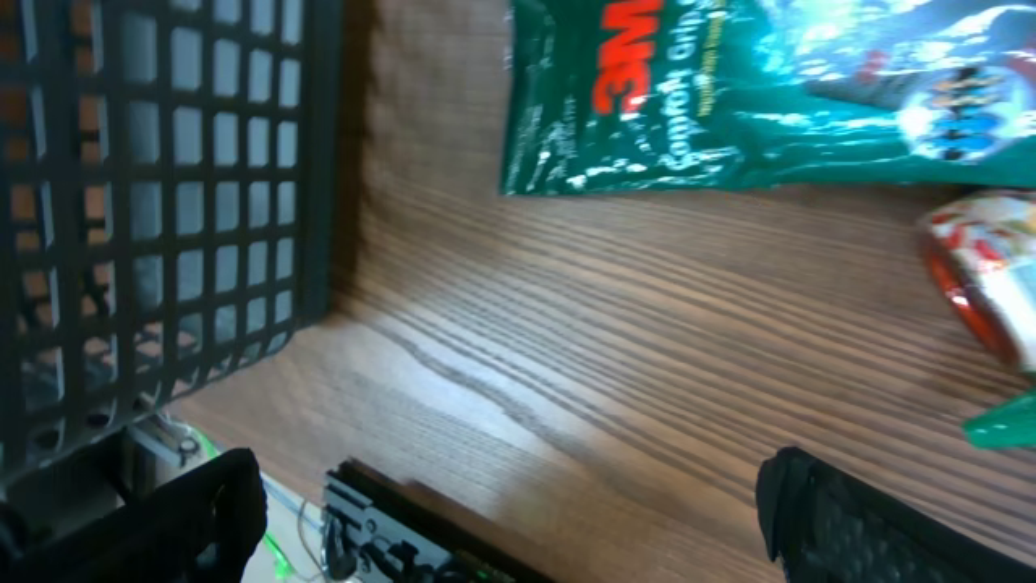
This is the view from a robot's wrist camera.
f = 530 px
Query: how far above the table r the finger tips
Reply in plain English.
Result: The tips are 21.1 centimetres up.
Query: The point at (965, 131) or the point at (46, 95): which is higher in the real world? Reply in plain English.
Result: The point at (46, 95) is higher.
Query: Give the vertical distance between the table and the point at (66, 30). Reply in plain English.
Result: It's 17.2 centimetres up.
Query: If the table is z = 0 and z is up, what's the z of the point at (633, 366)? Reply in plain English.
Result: It's 0.0 centimetres up.
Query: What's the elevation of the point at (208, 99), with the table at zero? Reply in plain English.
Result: It's 11.1 centimetres up.
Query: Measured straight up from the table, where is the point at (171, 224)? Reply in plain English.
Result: It's 13.1 centimetres up.
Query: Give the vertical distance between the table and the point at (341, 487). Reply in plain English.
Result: It's 1.7 centimetres up.
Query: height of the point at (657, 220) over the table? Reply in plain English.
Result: Its height is 0.0 centimetres.
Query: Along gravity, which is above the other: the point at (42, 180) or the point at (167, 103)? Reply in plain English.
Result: It's the point at (42, 180).
